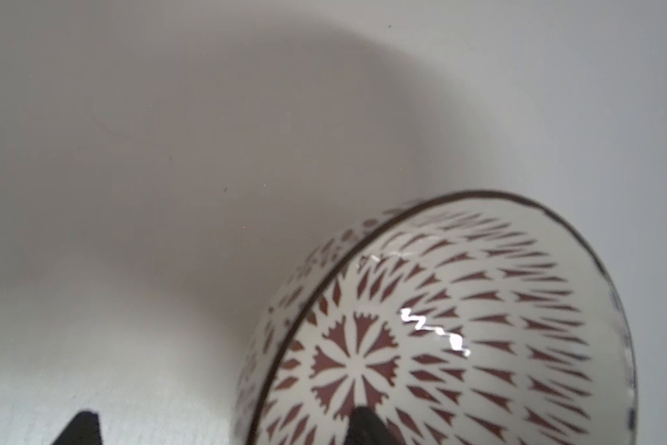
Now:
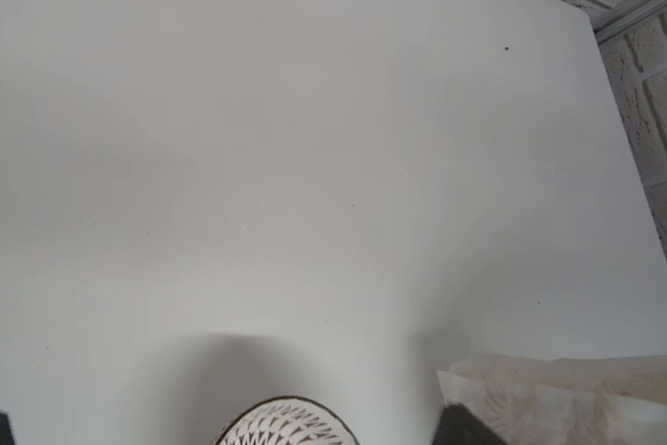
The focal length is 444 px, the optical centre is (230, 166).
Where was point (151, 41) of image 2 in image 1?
out of view
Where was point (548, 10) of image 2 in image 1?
out of view
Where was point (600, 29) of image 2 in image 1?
out of view
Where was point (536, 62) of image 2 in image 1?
out of view
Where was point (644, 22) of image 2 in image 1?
out of view
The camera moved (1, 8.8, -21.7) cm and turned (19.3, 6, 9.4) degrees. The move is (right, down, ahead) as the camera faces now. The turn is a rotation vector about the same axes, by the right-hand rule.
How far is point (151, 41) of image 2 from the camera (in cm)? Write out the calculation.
Same point in image 1: out of view, so can't triangulate
Depth by eye ≈ 35.8 cm
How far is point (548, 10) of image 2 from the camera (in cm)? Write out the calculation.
Same point in image 1: out of view, so can't triangulate
Depth by eye ≈ 61.8 cm
